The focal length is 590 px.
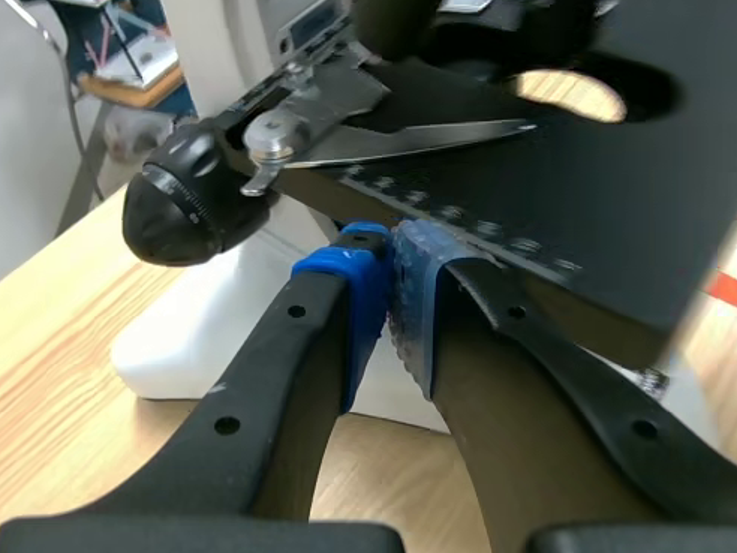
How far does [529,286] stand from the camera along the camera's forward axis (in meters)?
0.131

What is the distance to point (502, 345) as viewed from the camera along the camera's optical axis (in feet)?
0.287

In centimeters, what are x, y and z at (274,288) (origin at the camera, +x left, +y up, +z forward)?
(4.6, -0.6, 28.8)

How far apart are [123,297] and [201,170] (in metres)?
0.193

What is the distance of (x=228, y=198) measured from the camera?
0.756 ft

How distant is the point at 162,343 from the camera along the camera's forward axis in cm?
29.4

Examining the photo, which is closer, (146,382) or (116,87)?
(146,382)

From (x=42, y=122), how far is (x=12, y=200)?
0.196 m

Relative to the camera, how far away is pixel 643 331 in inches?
4.70

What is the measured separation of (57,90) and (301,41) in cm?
135.6

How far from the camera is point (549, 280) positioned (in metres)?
0.127

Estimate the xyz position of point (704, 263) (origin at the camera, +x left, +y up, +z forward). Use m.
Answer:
(-0.070, 0.003, 0.125)

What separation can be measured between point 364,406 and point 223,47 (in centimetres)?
17.3

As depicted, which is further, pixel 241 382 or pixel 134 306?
pixel 134 306

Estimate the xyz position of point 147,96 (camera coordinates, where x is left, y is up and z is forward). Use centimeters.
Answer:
(39.6, 32.2, 102.4)

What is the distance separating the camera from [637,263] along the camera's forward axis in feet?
0.416

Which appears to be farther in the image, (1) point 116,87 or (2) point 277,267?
(1) point 116,87

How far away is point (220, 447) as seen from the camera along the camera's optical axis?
6.6 cm

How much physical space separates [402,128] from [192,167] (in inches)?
3.96

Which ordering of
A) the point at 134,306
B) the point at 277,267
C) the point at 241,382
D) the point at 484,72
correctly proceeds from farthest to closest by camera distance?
the point at 134,306 > the point at 277,267 > the point at 484,72 > the point at 241,382

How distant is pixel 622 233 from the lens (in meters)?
0.132

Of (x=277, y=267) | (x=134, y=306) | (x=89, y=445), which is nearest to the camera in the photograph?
(x=277, y=267)

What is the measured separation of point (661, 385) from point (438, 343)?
6.71 inches
